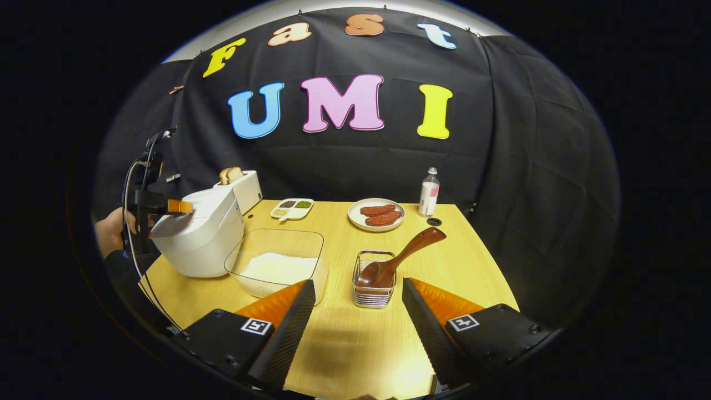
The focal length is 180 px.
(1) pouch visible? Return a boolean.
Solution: false
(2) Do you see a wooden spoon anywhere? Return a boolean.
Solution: true
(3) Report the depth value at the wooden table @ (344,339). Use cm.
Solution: 22.2 cm
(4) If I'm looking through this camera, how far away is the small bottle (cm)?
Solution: 56.5 cm
